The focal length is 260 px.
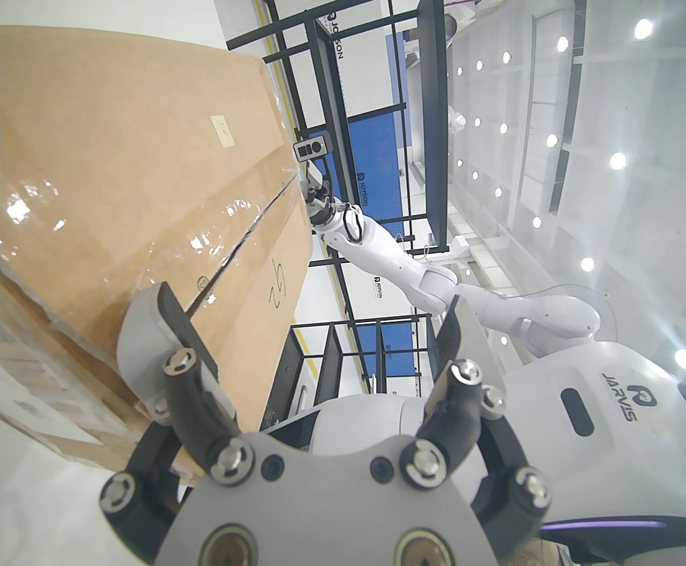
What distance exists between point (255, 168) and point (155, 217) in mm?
127

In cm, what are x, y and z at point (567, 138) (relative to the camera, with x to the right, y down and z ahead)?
(361.3, -224.4, 356.9)

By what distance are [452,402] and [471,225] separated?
6.29 meters

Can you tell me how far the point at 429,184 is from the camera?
3.385 feet

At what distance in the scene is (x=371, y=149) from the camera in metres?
2.75

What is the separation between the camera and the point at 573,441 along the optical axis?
30.8 centimetres

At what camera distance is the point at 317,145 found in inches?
17.85

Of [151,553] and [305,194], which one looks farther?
[305,194]

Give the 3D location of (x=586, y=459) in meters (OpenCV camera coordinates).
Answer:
(0.321, 0.213, 0.285)

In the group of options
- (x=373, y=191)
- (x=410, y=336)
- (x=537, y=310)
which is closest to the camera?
(x=537, y=310)

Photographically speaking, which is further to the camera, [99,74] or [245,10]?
[245,10]

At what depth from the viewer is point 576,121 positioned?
3370 millimetres

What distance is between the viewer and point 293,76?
2.42 meters

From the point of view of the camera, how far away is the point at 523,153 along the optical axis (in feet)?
14.36

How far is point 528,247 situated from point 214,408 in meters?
6.00

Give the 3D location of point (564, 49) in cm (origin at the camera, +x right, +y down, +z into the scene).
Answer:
(335.2, -338.4, 316.6)

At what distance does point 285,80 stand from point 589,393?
316.8 centimetres

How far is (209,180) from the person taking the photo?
0.16 m

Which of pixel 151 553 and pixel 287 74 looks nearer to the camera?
pixel 151 553

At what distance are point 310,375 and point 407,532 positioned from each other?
2.33 m

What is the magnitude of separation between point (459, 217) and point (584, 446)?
602.7 cm

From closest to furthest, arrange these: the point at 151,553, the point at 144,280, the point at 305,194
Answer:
1. the point at 151,553
2. the point at 144,280
3. the point at 305,194

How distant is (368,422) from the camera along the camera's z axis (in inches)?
19.57
